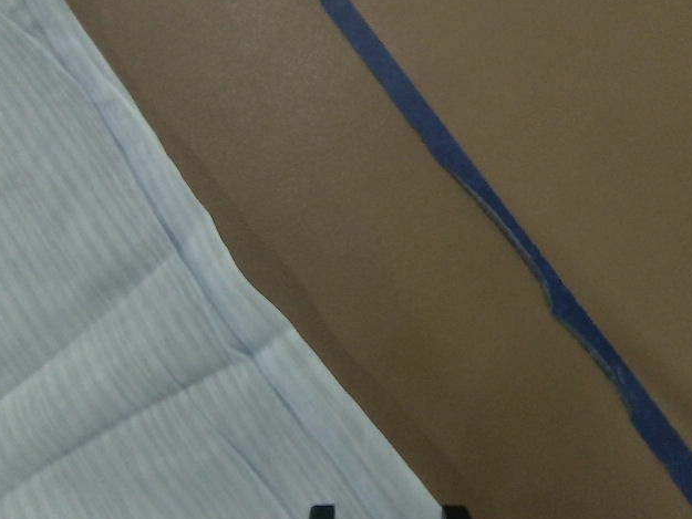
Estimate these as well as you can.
**Along the viewing direction, how far away is the spot at pixel [643, 501]? [millimetres] Digits only.**
158

**i need the depth for the spot at pixel [225, 338]
[millimetres] Digits only.**
172

**What distance is the spot at pixel [55, 491] from the camera at? [millimetres] Digits only.**
170

**What's the z-distance of the spot at pixel [35, 183] from the camera? [millimetres] Digits only.**
190

**Estimate the distance from the camera to the spot at pixel [526, 292]. [millimetres] Digits only.**
172

**Check: the spot at pixel [256, 394] nearer than 70 mm to camera?**
Nope

